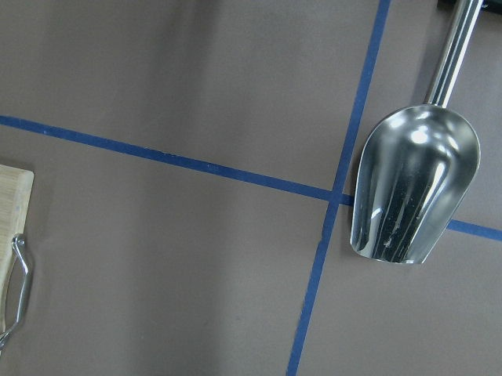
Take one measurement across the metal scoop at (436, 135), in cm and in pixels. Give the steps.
Physical size ≈ 8.5 cm
Endpoints: (393, 112), (480, 159)
Apparent size = √((480 − 393)² + (159 − 112)²) = 99 px
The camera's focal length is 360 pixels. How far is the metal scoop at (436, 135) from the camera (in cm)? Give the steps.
Distance = focal length × physical size ÷ apparent size = 360 × 8.5 ÷ 99 = 30.9 cm
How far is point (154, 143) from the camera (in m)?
0.350
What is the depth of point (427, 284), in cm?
35.0
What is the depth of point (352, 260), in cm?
35.1
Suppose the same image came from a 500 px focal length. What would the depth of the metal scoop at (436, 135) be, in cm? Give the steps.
Distance = focal length × physical size ÷ apparent size = 500 × 8.5 ÷ 99 = 42.9 cm
